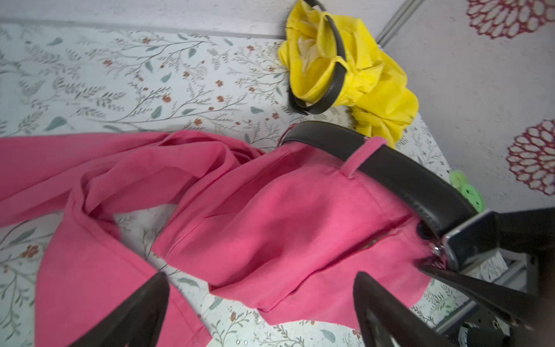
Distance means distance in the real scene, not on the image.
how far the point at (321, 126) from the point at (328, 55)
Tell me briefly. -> About 26.7 cm apart.
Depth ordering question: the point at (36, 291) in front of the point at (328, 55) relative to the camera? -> Yes
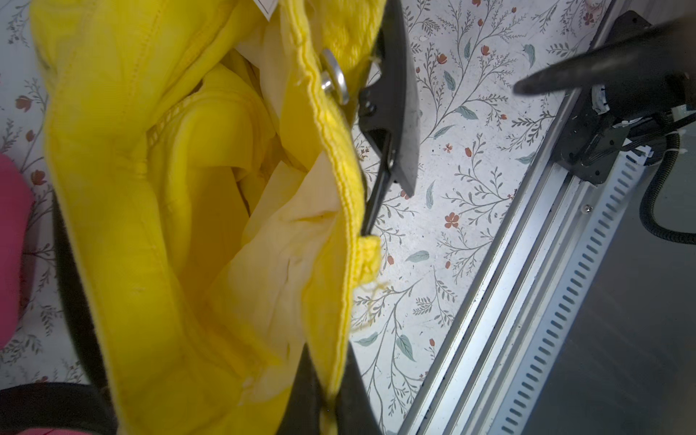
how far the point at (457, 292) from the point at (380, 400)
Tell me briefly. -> About 15.0 cm apart.
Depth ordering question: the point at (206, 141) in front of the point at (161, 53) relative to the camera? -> No
